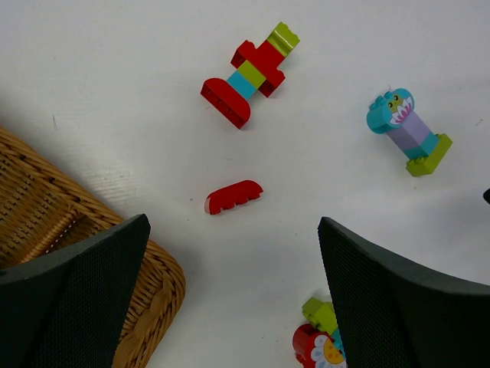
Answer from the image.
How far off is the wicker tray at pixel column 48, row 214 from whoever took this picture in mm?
Approximately 290 mm.

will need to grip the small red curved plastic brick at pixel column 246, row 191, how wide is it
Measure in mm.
Just about 20 mm.

